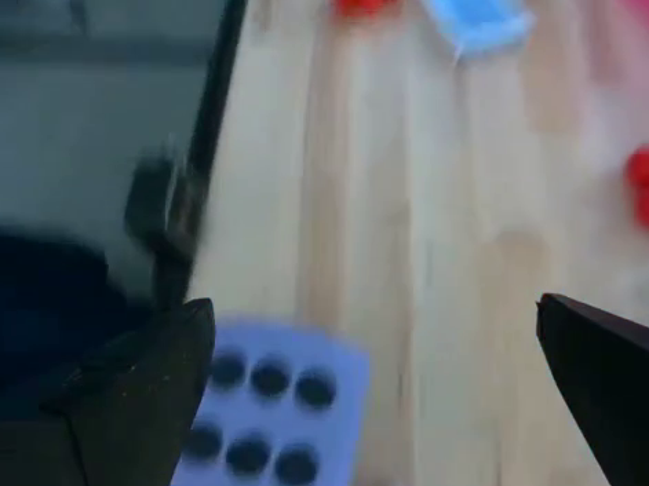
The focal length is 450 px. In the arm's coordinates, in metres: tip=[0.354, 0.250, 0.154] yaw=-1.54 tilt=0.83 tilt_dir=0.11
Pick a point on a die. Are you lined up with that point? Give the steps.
Die: at (272, 413)
Where the gripper would land if lowered straight down: (386, 407)
Offset right in the picture ≈ -0.046 m
Offset up in the picture ≈ -0.012 m
Picture right, in the arm's axes = (cos(yaw), sin(yaw)) = (cos(-1.54), sin(-1.54)) = (0.031, -1.000)
Picture up, in the arm's axes = (-sin(yaw), cos(yaw)) = (1.000, 0.031)
Move = offset right × picture right + offset up × picture up = -0.046 × (0.031, -1.000) + (-0.012) × (1.000, 0.031) = (-0.013, 0.046) m
Target = tip + move = (0.354, 0.250) + (-0.013, 0.046) = (0.341, 0.296) m
Length of the move = √((-0.013)² + 0.046²) = 0.048 m
Lined up (within 0.02 m)? 0.048 ≥ 0.02, so no
